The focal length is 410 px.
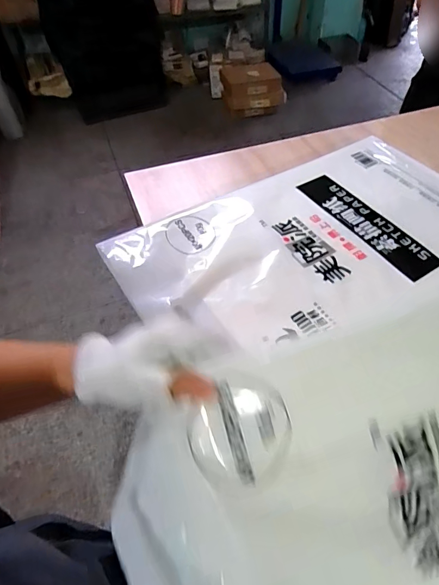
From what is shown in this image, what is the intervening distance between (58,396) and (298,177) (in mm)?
561

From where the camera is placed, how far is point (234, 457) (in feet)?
1.031

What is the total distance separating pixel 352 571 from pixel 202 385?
8.56 inches

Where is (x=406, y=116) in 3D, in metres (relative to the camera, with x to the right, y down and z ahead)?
(0.542, -0.505, 1.104)

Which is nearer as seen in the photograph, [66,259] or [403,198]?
[403,198]

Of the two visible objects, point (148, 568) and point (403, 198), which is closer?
point (148, 568)

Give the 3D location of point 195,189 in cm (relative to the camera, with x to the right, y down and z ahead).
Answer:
(-5.1, -25.4, 100.0)

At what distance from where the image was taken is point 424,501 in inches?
14.75

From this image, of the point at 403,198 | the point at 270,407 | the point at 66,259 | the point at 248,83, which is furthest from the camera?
the point at 248,83

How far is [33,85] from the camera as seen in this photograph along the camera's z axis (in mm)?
2508

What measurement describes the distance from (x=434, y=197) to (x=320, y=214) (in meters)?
0.218

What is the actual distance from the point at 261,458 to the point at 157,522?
9.6cm

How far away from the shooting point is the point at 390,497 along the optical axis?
1.170ft

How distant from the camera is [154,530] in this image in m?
0.330

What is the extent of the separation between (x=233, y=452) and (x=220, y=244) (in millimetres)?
398

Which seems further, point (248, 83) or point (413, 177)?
point (248, 83)

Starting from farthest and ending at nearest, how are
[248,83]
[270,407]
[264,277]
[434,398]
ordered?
1. [248,83]
2. [264,277]
3. [434,398]
4. [270,407]

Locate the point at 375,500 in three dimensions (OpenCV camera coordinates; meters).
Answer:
(0.139, 0.180, 0.354)

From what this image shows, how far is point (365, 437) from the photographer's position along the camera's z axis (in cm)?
34.6

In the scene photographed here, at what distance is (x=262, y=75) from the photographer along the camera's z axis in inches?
100.28

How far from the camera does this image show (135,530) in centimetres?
32.5

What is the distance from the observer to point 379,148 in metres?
0.782

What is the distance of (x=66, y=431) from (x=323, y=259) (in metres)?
1.156
